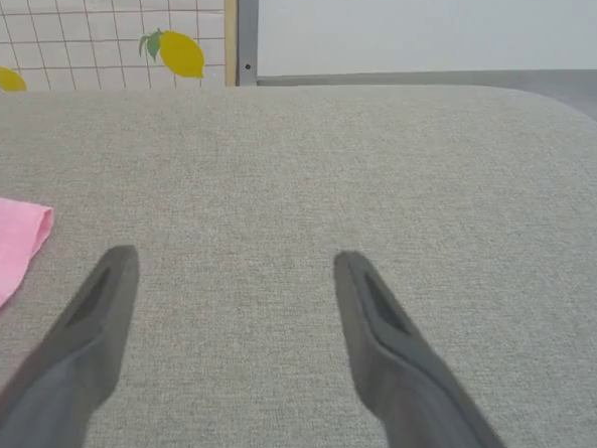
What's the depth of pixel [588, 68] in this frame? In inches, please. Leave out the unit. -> 50.1
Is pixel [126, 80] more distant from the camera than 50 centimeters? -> yes
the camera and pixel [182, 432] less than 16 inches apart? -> yes
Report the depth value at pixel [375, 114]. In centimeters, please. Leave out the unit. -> 42.5
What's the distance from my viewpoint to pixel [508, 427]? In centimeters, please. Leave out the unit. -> 21.8
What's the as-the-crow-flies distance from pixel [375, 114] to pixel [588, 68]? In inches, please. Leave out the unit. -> 42.7
